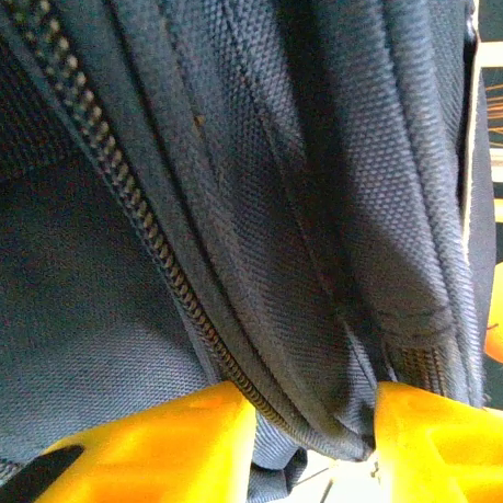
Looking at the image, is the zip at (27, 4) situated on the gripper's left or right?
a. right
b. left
b.
